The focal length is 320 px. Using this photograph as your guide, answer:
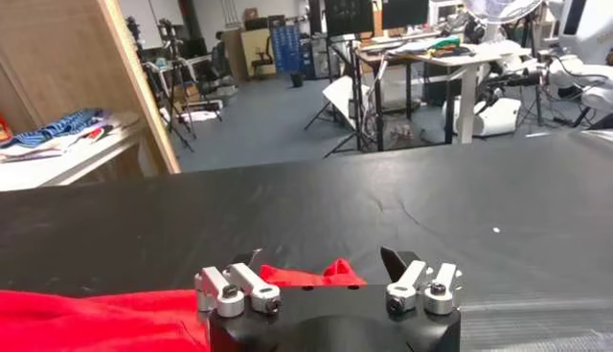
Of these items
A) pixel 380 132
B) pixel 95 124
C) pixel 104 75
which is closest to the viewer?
pixel 95 124

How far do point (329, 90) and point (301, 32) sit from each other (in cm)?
442.0

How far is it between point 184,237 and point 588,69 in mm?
1485

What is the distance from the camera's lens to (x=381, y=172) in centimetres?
50.2

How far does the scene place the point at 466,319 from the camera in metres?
0.26

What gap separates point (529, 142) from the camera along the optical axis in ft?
1.69

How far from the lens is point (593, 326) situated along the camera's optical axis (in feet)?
0.77

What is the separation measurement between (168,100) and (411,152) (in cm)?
433.8

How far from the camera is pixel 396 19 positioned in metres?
3.34

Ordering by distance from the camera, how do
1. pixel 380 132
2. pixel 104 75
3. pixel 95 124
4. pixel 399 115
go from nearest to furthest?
1. pixel 95 124
2. pixel 104 75
3. pixel 380 132
4. pixel 399 115

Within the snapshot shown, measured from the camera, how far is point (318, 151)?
9.116ft

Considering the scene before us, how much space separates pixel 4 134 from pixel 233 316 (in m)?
1.58

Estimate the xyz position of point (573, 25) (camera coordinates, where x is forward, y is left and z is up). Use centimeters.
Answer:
(137.2, -116.0, 68.5)

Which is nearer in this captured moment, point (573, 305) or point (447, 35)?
point (573, 305)

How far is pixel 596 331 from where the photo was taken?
9.14 inches

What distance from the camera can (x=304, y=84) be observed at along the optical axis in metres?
5.77

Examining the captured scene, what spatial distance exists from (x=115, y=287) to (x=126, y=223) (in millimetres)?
151

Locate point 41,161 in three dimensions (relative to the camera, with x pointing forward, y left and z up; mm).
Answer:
(874, 747, 57)

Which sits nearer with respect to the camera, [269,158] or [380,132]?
[380,132]

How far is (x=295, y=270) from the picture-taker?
1.105ft

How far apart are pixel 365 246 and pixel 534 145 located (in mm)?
359

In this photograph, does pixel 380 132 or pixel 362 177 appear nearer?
pixel 362 177

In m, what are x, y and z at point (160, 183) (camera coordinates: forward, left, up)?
(0.597, 0.281, -0.003)
